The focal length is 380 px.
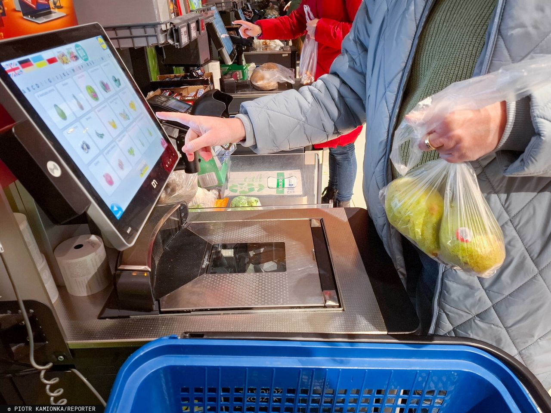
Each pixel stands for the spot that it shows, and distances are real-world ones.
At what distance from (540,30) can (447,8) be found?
0.75 ft

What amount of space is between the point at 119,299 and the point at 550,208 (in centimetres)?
83

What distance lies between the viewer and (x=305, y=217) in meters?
1.08

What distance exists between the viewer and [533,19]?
60 centimetres

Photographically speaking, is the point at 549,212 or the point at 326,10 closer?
the point at 549,212

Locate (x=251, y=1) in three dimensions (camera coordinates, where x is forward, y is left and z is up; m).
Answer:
(6.19, 0.39, 3.35)

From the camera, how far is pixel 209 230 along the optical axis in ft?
3.36

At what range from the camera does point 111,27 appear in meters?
1.08

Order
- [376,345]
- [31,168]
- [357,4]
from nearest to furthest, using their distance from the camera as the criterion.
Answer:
[31,168] → [376,345] → [357,4]

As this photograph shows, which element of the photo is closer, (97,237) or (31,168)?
(31,168)

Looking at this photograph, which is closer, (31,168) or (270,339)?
(31,168)

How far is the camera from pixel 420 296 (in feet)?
3.04

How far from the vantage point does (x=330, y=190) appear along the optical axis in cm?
282

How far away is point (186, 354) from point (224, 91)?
89.4 inches

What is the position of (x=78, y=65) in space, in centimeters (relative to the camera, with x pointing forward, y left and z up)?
(69, 36, 26)

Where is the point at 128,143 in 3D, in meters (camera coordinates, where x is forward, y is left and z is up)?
(0.77, 0.30, 0.13)

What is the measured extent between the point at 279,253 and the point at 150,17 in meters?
0.78

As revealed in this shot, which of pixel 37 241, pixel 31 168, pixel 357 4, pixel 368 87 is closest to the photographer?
pixel 31 168

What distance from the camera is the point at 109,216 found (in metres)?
0.63

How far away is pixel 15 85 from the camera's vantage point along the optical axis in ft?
1.69

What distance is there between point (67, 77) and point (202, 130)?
0.34 metres

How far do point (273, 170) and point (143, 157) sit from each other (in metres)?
0.95

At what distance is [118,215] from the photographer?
0.65m
